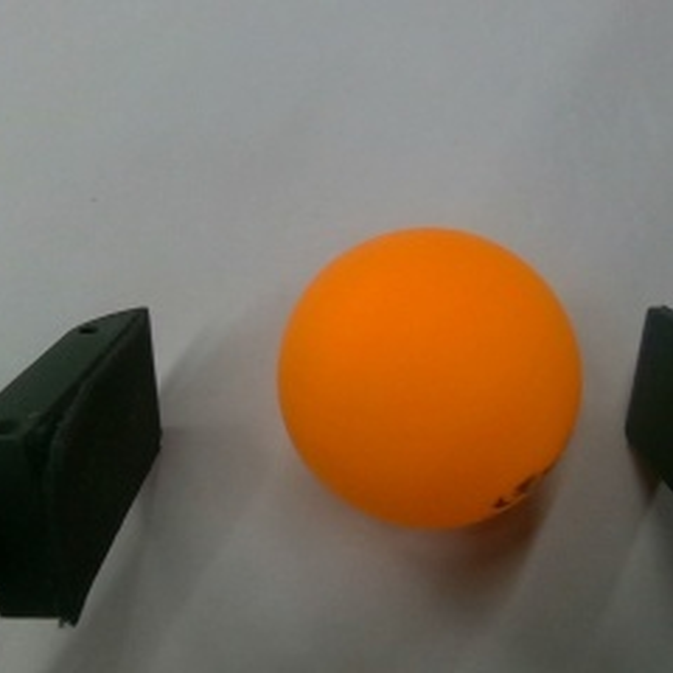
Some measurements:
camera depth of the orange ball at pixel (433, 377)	7 cm.
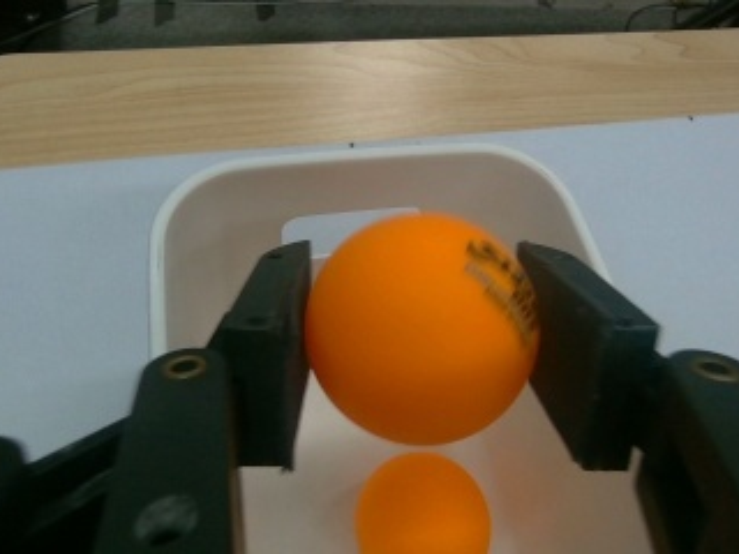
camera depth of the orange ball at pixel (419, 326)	8 cm.
